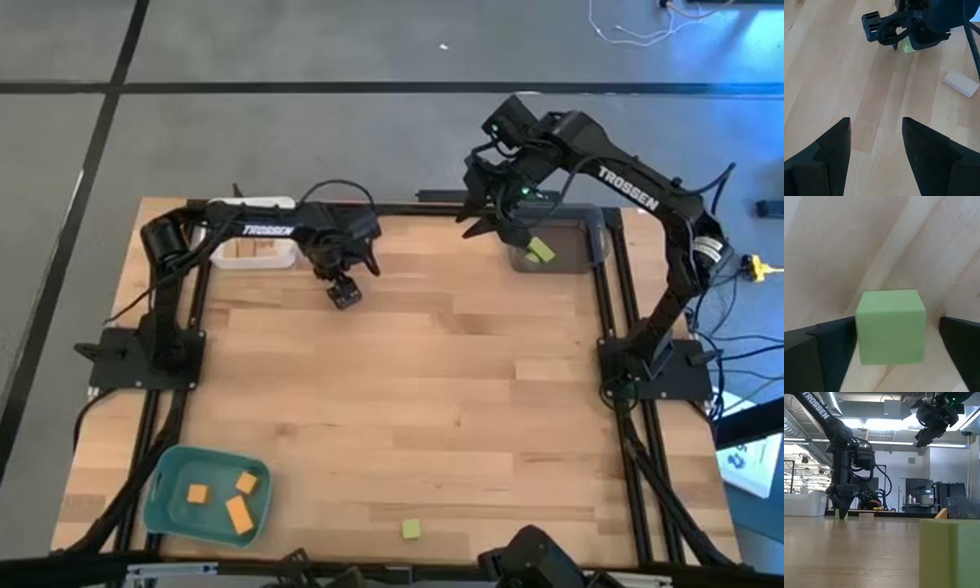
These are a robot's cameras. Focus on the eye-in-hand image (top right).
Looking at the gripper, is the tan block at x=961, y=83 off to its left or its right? right
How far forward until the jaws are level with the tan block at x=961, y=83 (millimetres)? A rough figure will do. 241
